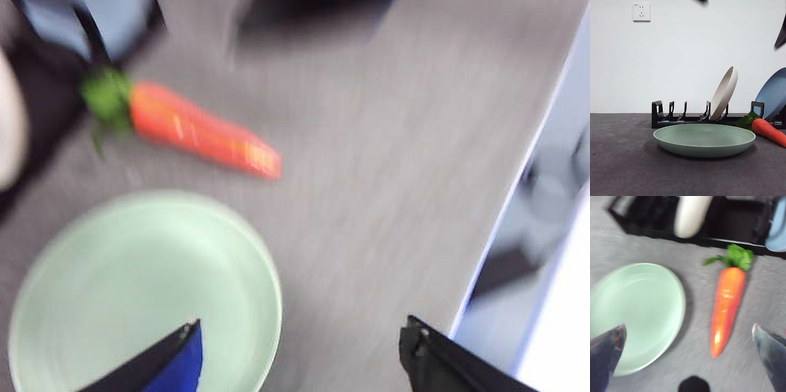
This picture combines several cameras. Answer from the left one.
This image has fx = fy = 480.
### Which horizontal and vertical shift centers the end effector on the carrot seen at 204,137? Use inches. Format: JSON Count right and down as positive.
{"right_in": -3.3, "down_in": -0.2}

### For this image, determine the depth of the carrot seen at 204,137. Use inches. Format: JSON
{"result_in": 16.4}

